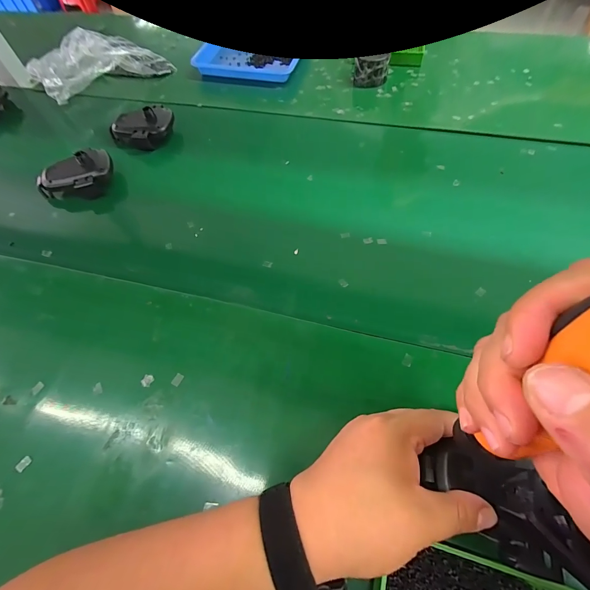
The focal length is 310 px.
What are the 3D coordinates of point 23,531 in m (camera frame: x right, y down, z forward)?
(-0.234, 0.204, 0.269)

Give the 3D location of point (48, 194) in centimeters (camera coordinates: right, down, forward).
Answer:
(-40.7, -16.6, 51.5)

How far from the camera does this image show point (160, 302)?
38.4 centimetres

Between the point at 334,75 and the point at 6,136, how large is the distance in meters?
0.741

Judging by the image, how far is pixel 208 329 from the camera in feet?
1.172

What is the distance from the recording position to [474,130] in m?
0.527

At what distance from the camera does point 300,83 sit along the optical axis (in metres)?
0.630

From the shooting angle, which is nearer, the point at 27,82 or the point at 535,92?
the point at 535,92

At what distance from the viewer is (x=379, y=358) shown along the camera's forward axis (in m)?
0.327

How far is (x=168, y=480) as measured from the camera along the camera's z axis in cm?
28.3

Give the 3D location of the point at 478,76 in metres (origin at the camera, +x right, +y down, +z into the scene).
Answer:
(0.348, -0.415, 0.594)

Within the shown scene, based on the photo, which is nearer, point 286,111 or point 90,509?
point 90,509

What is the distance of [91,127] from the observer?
696 mm

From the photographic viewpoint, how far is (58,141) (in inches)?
31.21

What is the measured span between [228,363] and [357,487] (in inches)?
7.53

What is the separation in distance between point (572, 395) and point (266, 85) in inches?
28.11

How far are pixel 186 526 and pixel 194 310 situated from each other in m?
0.221

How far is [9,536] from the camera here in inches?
10.55

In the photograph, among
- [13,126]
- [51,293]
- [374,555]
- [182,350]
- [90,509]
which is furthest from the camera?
[13,126]

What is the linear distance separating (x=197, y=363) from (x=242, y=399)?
0.065 meters

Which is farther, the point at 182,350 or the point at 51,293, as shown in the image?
the point at 51,293

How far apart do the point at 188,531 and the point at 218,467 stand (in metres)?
0.085

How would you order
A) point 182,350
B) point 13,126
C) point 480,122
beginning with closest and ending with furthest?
1. point 182,350
2. point 480,122
3. point 13,126
